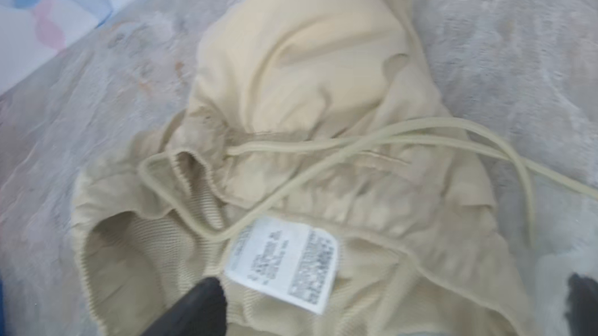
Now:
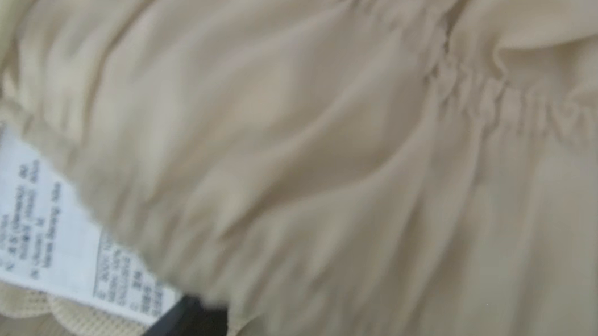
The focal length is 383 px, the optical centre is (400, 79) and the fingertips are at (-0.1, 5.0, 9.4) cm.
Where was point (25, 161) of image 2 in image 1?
[273, 231]
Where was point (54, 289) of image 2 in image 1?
[271, 291]
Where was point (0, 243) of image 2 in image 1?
[252, 268]
